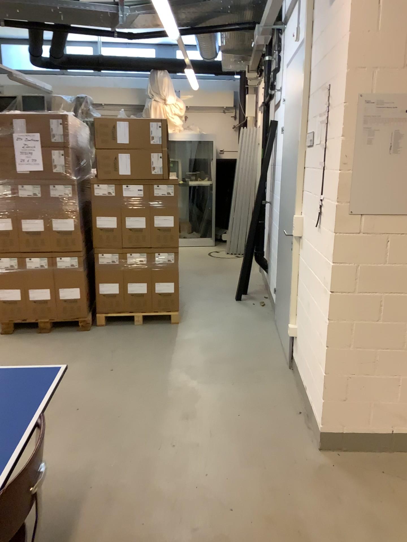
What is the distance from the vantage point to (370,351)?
231 cm

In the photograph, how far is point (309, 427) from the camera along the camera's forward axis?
2.63 metres

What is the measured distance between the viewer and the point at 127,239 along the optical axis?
4.12 metres

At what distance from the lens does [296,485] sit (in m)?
2.18

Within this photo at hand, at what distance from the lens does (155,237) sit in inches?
163

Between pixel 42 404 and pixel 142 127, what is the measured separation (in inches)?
117

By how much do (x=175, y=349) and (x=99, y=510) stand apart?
1.79 m

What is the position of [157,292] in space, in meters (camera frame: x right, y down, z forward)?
(-0.43, 0.26, 4.29)

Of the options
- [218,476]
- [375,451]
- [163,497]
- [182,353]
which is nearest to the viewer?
[163,497]

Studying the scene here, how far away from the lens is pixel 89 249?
4031 mm

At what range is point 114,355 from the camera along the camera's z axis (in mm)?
3617

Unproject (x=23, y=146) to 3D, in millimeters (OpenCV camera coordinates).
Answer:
(-1497, -994, 3771)

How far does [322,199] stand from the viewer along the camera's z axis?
8.16 feet

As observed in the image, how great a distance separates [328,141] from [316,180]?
0.48 m

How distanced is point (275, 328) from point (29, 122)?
277cm

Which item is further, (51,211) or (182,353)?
(51,211)

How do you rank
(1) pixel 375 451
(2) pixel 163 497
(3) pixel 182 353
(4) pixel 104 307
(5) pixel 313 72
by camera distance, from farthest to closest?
1. (4) pixel 104 307
2. (3) pixel 182 353
3. (5) pixel 313 72
4. (1) pixel 375 451
5. (2) pixel 163 497

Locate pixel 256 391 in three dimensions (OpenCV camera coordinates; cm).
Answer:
(36, 86, 305)

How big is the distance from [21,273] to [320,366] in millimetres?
2712

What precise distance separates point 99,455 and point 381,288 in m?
1.69

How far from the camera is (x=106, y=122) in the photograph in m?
3.88

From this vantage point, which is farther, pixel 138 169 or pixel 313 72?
pixel 138 169

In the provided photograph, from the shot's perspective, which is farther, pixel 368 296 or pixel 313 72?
pixel 313 72
